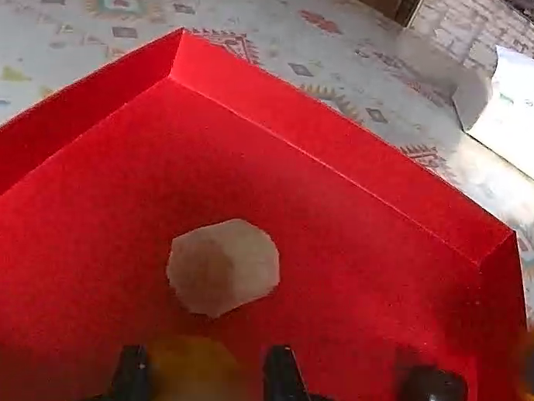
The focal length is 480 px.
How far is the dark round fruit at 432,395 from where the picture was taken? Reply in plain English. Estimated at 16.0 cm.
Jaw opening for the pale chunk at 223,265? Reply in plain English. That'd be about 4.0 cm.
The pale chunk at 223,265 is how far from the camera? Reply in plain English. Roughly 16.0 cm from the viewpoint.
